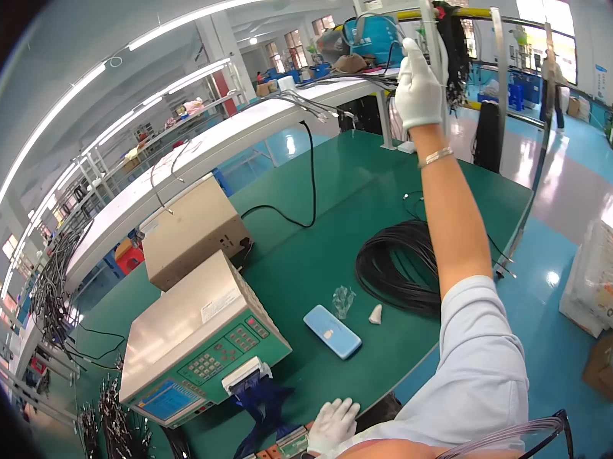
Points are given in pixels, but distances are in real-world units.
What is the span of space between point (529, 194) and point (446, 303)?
1002mm

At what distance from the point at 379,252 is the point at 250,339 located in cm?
45.0

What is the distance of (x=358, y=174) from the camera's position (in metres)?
1.038

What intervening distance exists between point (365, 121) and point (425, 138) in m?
1.593

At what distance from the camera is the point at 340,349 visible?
1.592 ft

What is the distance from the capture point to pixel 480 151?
851mm

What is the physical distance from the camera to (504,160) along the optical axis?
11.130ft

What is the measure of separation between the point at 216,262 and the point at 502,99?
1279mm

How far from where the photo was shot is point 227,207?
35.07 inches

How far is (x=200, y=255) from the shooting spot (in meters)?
0.789

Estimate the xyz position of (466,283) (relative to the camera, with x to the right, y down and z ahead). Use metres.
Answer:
(0.198, 0.068, 0.239)

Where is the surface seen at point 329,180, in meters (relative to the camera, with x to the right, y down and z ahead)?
(0.101, -0.217, 1.031)

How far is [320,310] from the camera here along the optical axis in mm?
585

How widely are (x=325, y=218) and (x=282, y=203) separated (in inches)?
9.16

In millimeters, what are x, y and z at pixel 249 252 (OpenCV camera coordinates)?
(-215, 85, 866)

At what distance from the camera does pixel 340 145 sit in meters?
1.369

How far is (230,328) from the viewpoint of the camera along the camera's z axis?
0.382 meters
